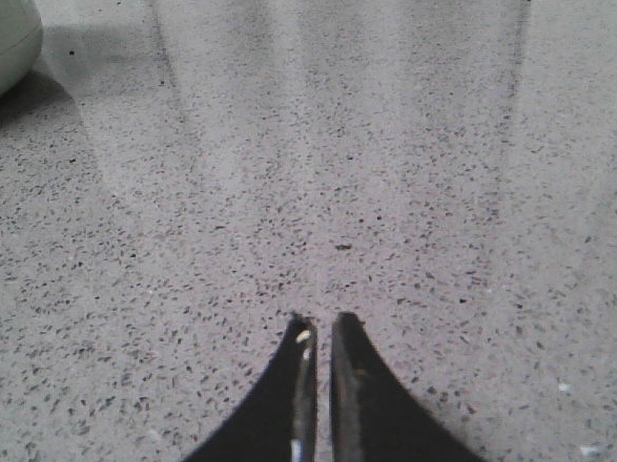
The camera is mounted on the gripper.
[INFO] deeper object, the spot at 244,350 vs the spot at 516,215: the spot at 516,215
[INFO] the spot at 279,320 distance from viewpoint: 17.4 centimetres
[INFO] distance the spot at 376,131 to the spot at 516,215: 9.1 centimetres
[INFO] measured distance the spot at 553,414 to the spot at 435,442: 8.6 centimetres
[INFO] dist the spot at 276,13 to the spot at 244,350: 36.5 centimetres
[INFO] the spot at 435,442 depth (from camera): 7.0 centimetres
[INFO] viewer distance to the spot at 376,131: 26.7 centimetres
